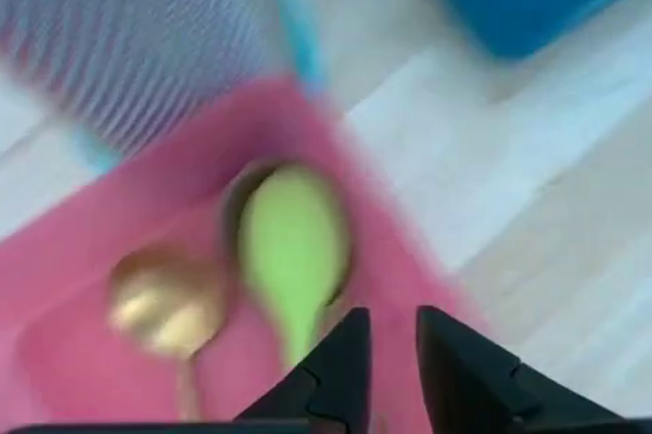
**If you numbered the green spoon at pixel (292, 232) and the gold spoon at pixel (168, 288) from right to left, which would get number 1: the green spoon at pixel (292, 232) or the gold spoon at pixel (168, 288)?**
the green spoon

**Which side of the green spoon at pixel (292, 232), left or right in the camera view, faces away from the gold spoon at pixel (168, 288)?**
right

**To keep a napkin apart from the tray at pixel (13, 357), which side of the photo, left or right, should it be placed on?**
right

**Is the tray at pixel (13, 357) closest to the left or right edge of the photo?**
left

